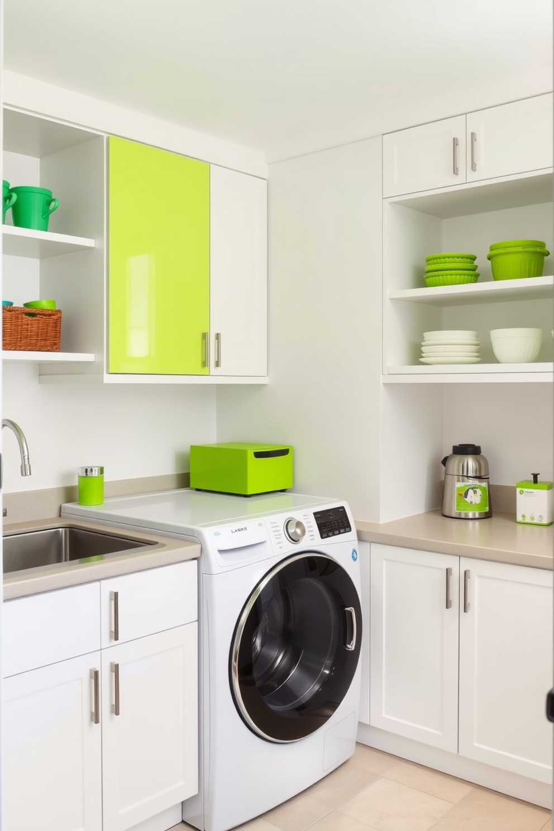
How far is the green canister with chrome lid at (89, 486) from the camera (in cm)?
264.8
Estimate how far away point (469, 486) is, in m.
2.787
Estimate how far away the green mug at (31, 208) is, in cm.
233.8
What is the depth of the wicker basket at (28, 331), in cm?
232.2
